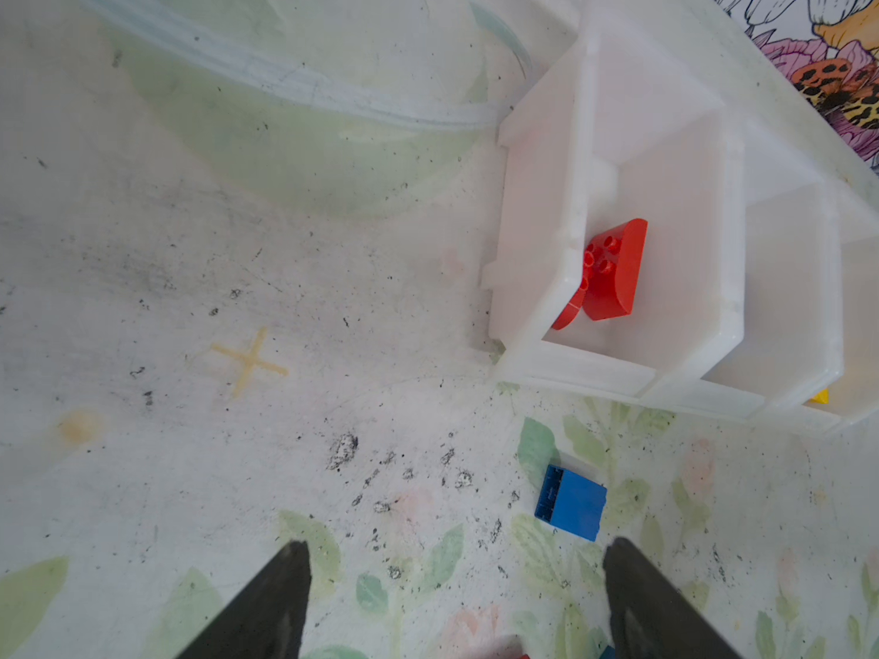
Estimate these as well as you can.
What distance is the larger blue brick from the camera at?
0.233 m
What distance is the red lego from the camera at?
0.244 m
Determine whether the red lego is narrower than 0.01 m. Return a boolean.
false
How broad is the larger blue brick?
0.040 m
